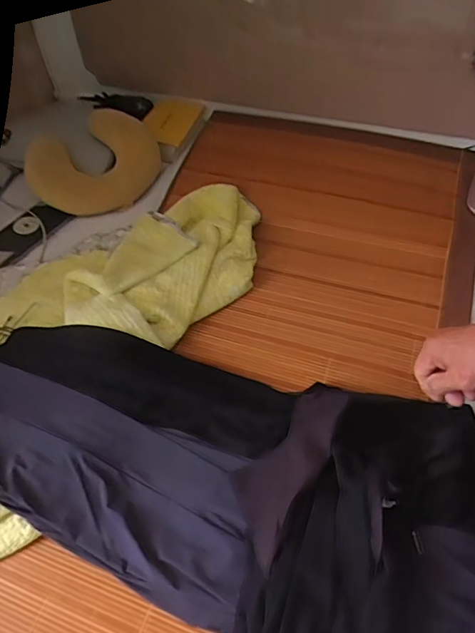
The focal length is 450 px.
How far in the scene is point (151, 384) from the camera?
800 mm

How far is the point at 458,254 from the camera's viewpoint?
43.03 inches

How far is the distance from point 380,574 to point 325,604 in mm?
77

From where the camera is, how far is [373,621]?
1.787ft

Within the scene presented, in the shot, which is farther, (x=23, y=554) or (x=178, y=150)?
(x=178, y=150)

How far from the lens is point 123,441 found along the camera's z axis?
75.1 cm

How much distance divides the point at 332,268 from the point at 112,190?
587mm

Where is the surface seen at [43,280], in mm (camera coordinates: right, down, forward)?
(-422, -79, 992)

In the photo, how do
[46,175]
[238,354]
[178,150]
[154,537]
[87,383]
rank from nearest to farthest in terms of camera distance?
[154,537] < [87,383] < [238,354] < [46,175] < [178,150]

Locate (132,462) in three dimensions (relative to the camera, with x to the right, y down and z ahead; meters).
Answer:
(-0.171, 0.238, 0.738)

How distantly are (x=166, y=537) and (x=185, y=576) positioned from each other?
60 mm

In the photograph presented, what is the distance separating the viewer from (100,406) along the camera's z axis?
30.39 inches

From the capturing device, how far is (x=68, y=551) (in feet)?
2.241

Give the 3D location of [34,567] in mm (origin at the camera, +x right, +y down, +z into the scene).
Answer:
(-303, 375, 679)

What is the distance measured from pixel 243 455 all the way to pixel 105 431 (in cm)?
23.3

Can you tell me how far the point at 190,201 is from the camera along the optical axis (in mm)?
1099

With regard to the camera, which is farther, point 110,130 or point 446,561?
point 110,130

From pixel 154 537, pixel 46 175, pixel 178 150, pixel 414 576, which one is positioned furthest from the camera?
pixel 178 150

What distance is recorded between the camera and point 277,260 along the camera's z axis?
3.378 feet

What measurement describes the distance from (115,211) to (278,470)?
2.561 feet

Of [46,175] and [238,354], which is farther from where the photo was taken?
[46,175]

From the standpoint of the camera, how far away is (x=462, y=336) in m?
0.479

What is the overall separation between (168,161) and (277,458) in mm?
886
